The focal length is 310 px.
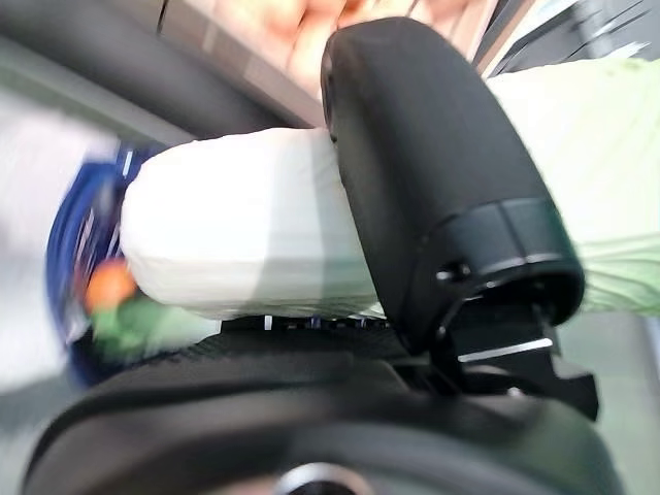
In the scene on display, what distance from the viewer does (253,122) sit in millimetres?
620

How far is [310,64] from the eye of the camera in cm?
42.8

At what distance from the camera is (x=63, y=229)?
335 millimetres

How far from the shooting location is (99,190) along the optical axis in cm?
36.9
